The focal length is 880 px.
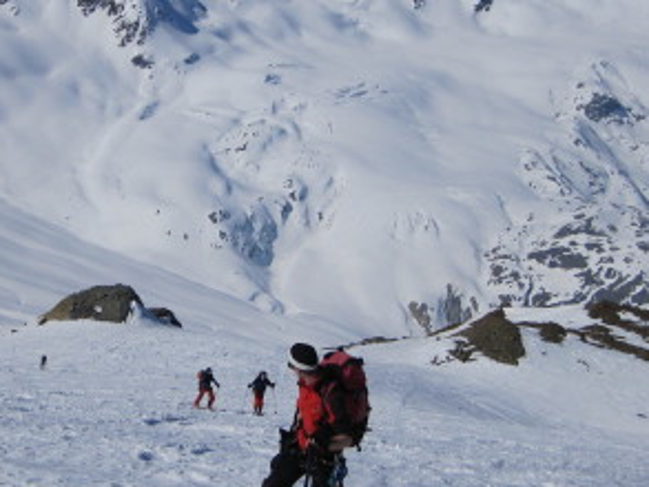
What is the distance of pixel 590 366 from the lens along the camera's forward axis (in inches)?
1894

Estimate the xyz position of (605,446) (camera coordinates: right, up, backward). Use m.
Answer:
(8.95, -6.53, -29.90)

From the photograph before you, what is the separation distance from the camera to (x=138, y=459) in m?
14.6

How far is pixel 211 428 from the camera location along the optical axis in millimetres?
20883

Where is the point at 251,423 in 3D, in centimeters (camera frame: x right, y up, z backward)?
(-190, -460, -2255)

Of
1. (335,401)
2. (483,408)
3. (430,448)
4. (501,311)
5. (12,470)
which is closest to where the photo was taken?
(335,401)

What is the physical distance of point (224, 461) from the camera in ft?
51.4

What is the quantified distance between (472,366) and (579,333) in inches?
341

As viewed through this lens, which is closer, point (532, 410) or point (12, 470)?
point (12, 470)

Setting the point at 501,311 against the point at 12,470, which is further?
the point at 501,311

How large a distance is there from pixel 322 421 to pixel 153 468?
23.6 feet

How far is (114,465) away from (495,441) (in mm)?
13896

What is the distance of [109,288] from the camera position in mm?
65636

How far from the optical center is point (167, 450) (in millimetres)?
16106

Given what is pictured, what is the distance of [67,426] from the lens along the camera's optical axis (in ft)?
59.4

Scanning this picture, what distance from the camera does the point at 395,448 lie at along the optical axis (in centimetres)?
2040

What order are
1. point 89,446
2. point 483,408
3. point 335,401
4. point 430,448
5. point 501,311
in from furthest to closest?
point 501,311
point 483,408
point 430,448
point 89,446
point 335,401

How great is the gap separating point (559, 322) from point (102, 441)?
45404 millimetres

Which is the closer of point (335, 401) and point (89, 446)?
point (335, 401)

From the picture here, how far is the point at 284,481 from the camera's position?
788cm

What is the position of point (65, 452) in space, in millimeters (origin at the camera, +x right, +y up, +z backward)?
(-4274, -3458, -14274)

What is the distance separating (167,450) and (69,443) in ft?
5.87

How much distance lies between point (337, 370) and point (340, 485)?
1.05m
